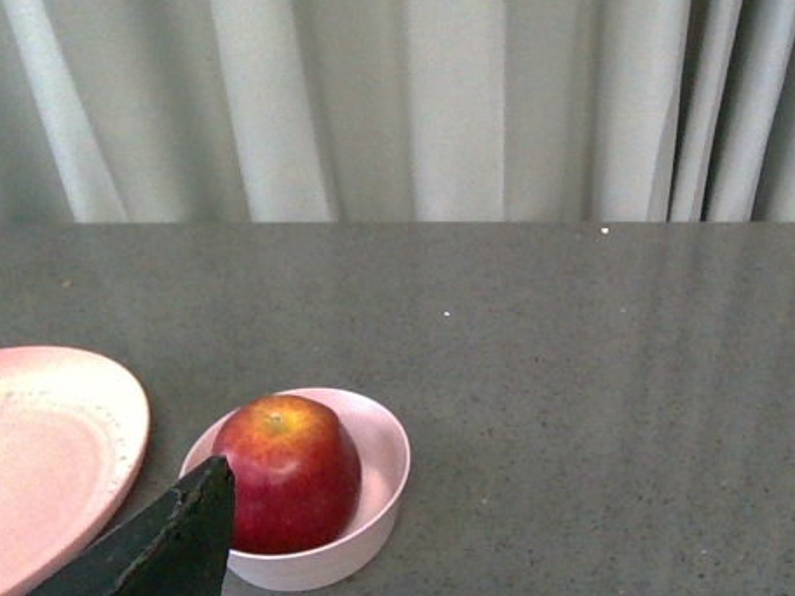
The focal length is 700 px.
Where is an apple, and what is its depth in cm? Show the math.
Pixel: (286, 447)
Opposite edges: (273, 395), (306, 550)
Size in pixels = √((306 - 273)² + (550 - 395)²) = 158 px
Actual size ≈ 8.0 cm
Depth = focal length × actual size / size in pixels = 700 × 8.0 / 158 = 35.4 cm
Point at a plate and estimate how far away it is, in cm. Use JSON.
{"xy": [23, 434], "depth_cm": 44.7}
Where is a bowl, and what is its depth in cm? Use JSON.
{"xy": [377, 433], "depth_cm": 40.0}
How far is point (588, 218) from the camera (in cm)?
73.0
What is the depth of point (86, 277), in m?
0.628
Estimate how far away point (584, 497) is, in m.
0.403
